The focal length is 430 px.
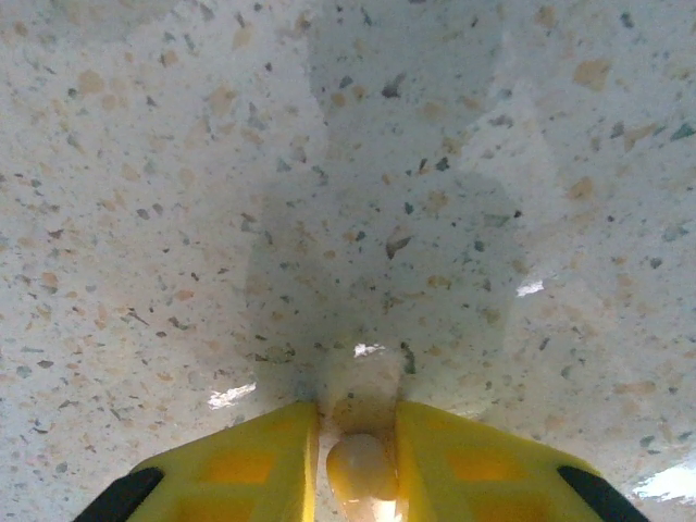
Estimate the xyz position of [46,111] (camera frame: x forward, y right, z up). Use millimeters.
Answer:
(70, -50, 25)

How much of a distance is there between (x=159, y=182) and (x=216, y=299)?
24mm

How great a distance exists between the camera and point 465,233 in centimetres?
7.2

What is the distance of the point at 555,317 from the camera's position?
77 mm

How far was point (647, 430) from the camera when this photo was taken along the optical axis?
0.283 ft

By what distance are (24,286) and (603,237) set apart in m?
0.11

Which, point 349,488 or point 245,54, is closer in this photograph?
point 245,54

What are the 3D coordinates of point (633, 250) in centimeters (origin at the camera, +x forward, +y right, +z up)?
(7.1, 4.8, 0.2)

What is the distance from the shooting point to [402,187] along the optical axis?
7.0 cm

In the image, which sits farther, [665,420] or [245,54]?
[665,420]

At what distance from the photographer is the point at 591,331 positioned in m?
0.08

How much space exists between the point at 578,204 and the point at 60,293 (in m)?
0.10

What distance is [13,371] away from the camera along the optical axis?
9.5cm

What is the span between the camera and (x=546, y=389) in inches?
3.32

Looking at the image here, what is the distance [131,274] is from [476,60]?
0.233 ft

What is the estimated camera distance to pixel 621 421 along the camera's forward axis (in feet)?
0.28
